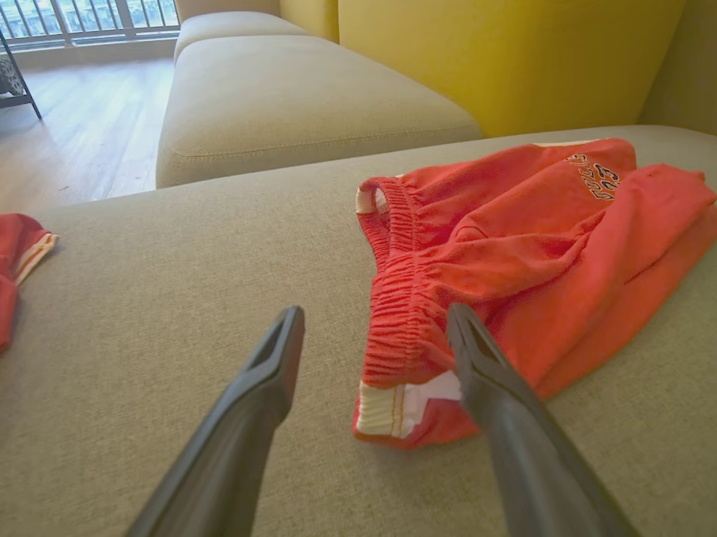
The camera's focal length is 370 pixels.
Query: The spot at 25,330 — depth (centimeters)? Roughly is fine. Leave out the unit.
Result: 21
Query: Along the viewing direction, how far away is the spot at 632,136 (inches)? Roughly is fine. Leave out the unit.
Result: 19
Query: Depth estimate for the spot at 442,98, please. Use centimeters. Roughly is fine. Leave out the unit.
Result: 75
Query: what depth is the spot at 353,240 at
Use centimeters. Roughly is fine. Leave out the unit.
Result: 26
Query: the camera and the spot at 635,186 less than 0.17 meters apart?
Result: No
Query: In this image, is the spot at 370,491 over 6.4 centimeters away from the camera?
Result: Yes
